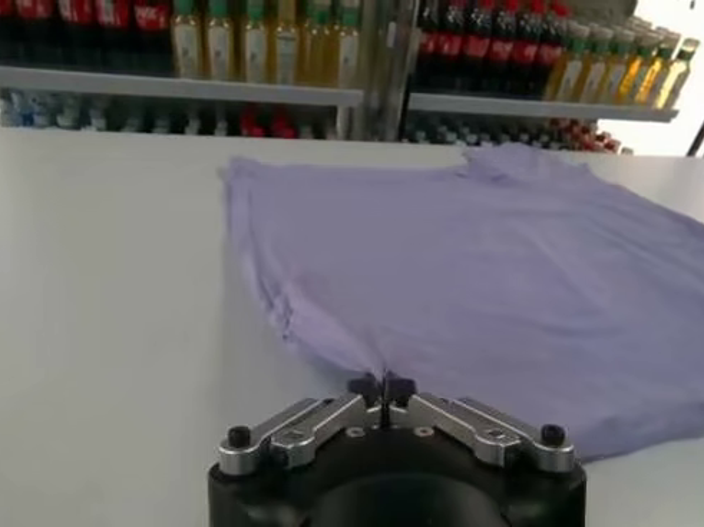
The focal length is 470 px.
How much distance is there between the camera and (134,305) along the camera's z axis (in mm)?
350

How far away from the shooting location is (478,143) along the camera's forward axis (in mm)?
1353

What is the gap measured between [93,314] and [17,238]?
12.8 cm

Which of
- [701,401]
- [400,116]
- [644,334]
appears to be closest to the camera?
[701,401]

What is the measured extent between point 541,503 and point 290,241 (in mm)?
336

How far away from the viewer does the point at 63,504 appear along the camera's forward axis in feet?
0.754

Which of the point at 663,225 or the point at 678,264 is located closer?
the point at 678,264

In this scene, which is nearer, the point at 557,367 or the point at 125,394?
the point at 125,394

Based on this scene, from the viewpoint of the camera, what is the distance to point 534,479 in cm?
15.6

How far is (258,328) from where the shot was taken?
347 millimetres

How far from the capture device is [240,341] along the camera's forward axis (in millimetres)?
334

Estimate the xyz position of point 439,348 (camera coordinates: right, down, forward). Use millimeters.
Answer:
(65, 63, 349)

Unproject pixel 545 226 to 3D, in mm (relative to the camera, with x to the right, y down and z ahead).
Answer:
(217, -41, 530)

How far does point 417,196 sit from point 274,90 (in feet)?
2.204

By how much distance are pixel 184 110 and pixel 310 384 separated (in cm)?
115.6

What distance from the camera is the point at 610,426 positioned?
0.976 ft

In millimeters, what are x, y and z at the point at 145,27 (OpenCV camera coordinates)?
(-429, -490, 984)

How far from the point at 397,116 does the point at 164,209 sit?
75.7cm

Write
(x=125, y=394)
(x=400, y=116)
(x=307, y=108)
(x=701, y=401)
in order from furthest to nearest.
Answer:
(x=307, y=108) > (x=400, y=116) > (x=701, y=401) > (x=125, y=394)

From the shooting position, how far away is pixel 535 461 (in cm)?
16.1

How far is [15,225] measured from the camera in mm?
411

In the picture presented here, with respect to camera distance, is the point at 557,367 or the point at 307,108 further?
the point at 307,108

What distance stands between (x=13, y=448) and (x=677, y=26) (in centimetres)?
196.7
